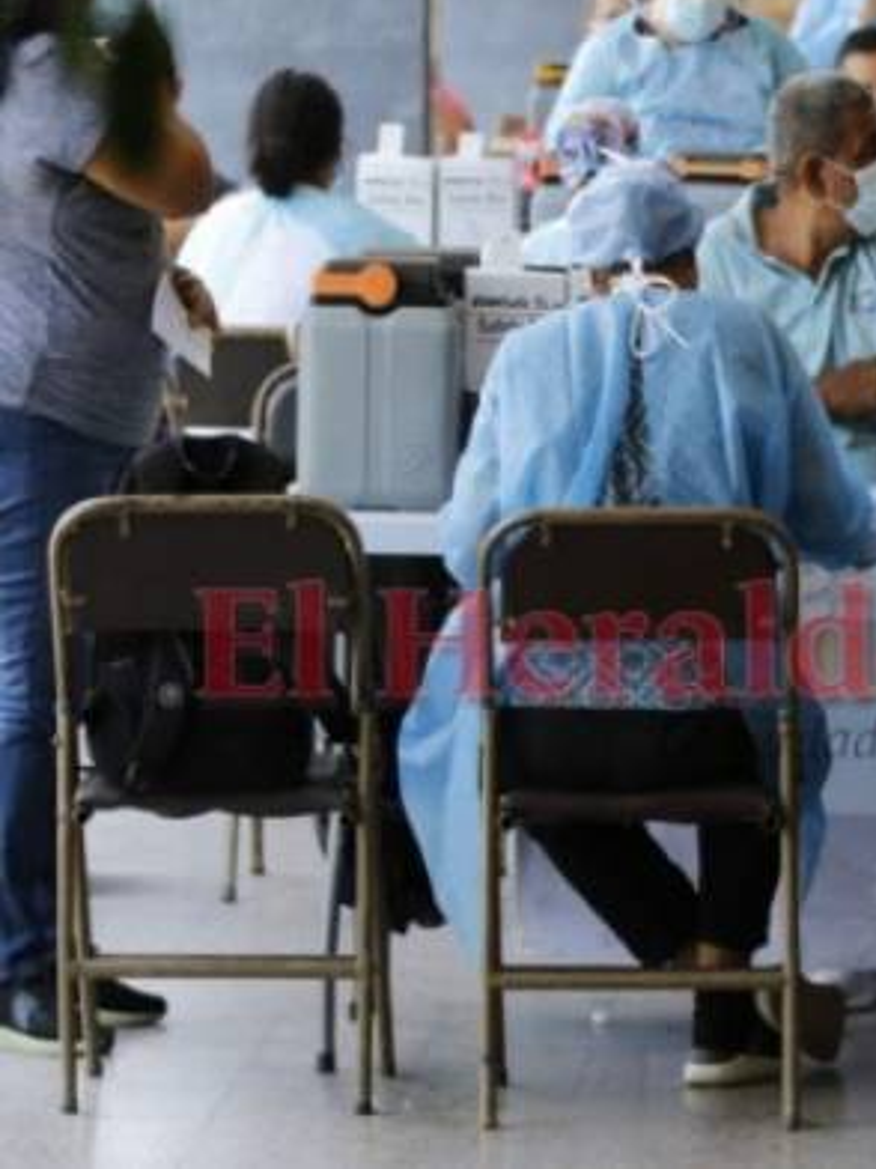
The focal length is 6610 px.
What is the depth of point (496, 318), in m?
8.230
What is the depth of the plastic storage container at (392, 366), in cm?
807.4
